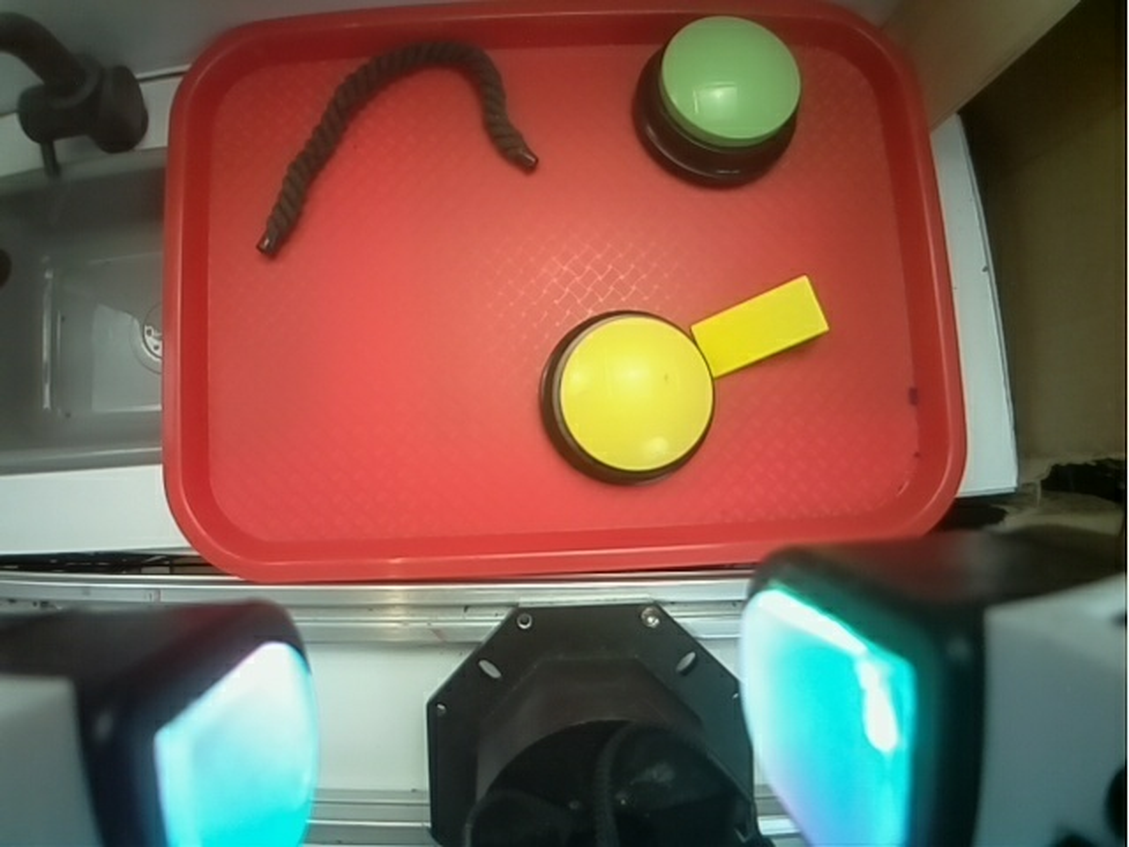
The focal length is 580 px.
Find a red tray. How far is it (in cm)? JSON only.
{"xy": [443, 443], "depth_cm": 30.8}
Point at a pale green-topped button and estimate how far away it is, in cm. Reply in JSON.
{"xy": [724, 92], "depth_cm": 28.4}
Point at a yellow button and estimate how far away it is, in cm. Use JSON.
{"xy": [634, 394], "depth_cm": 28.4}
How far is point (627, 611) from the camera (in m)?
0.29
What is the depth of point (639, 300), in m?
0.31
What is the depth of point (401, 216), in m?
0.32
